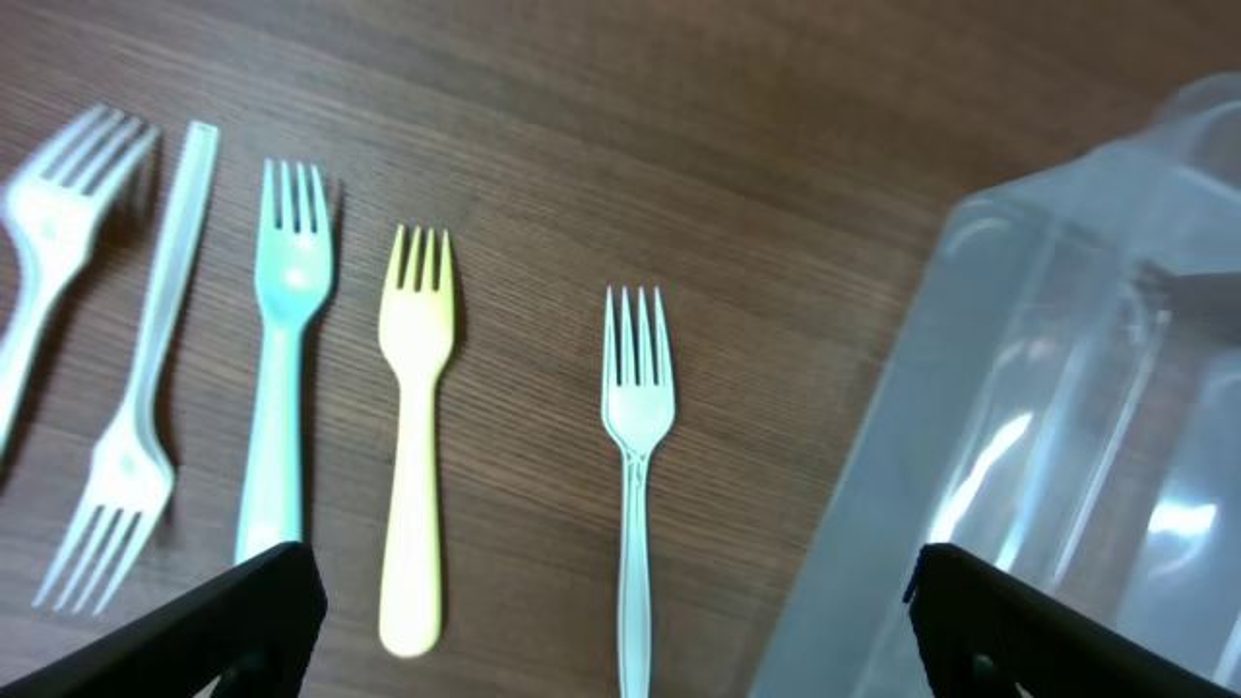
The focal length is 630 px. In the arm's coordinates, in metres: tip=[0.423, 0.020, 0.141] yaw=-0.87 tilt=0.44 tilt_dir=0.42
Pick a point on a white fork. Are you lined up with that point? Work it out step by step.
White fork: pixel (640, 386)
Going straight down, the gripper lands at: (569, 423)
Error right in the image ≈ 0.026 m
Error up in the image ≈ 0.014 m
Image right, in the arm's axes = (cos(yaw), sin(yaw)) = (cos(-0.87), sin(-0.87)) = (0.645, -0.764)
Image up, in the arm's axes = (-sin(yaw), cos(yaw)) = (0.764, 0.645)
Move = error right × image right + error up × image up = 0.026 × (0.645, -0.764) + 0.014 × (0.764, 0.645) = (0.027, -0.011) m
Goal = tip + move = (0.423, 0.020) + (0.027, -0.011) = (0.450, 0.009) m
Distance to move = √(0.027² + (-0.011)²) = 0.029 m
Lined up (within 0.02 m)? 0.029 ≥ 0.02, so no
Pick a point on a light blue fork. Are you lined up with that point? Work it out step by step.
Light blue fork: pixel (295, 268)
Going straight down, the gripper lands at: (569, 423)
Error right in the image ≈ -0.098 m
Error up in the image ≈ 0.056 m
Image right, in the arm's axes = (cos(yaw), sin(yaw)) = (cos(-0.87), sin(-0.87)) = (0.645, -0.764)
Image up, in the arm's axes = (-sin(yaw), cos(yaw)) = (0.764, 0.645)
Move = error right × image right + error up × image up = -0.098 × (0.645, -0.764) + 0.056 × (0.764, 0.645) = (-0.020, 0.111) m
Goal = tip + move = (0.423, 0.020) + (-0.020, 0.111) = (0.403, 0.131) m
Distance to move = √((-0.020)² + 0.111²) = 0.113 m
Lined up (within 0.02 m)? 0.113 ≥ 0.02, so no
